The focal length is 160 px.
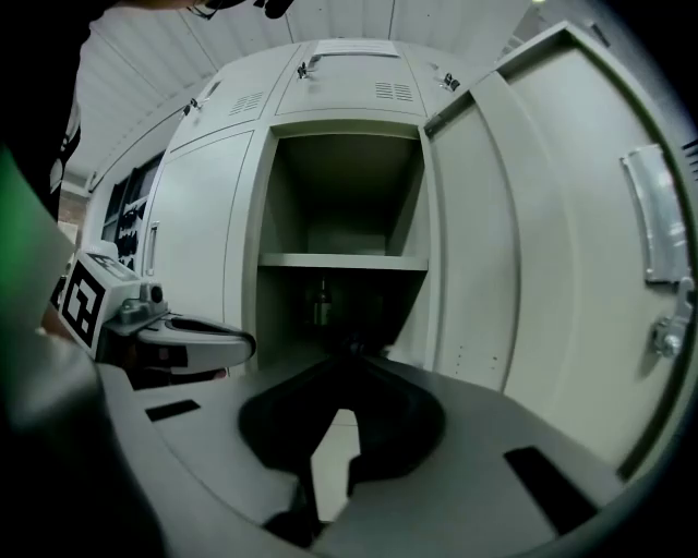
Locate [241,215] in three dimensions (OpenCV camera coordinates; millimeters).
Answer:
(-152, -85, 200)

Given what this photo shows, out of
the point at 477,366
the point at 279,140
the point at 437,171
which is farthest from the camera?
the point at 279,140

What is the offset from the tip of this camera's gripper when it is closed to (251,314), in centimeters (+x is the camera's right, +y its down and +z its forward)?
(-13.1, 0.2, 10.2)

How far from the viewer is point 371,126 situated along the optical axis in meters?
0.208

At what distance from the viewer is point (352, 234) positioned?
57.2 centimetres

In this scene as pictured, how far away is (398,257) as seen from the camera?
9.74 inches

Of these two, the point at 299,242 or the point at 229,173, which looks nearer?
the point at 229,173

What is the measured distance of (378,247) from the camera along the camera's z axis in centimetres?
56.9

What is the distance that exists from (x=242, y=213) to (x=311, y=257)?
0.393 feet

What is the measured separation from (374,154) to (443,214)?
0.659 ft

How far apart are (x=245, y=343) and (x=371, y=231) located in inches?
20.37

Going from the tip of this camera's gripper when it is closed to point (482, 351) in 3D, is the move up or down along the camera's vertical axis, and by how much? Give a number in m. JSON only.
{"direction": "down", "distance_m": 0.025}

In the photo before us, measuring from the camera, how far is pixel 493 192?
4.96 inches

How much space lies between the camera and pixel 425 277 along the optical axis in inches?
9.87

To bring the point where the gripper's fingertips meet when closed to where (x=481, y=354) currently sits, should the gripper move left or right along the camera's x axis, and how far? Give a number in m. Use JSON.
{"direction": "right", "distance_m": 0.142}

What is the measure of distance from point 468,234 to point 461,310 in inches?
3.40

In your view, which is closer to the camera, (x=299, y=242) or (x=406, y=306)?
(x=406, y=306)

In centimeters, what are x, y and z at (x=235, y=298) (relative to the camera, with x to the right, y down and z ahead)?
(-15.7, 3.1, 19.7)

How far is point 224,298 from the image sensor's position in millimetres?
198

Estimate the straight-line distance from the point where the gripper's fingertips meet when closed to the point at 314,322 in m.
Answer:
0.435

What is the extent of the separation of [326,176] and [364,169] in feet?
0.308

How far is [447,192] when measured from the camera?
0.611ft

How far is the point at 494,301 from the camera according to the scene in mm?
128

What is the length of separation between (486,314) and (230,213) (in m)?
0.343

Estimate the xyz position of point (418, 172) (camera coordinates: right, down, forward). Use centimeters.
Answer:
(13.0, -19.6, 27.1)

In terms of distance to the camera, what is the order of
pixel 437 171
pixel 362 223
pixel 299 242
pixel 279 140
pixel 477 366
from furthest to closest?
pixel 362 223 → pixel 299 242 → pixel 279 140 → pixel 437 171 → pixel 477 366

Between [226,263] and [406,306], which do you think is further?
[406,306]
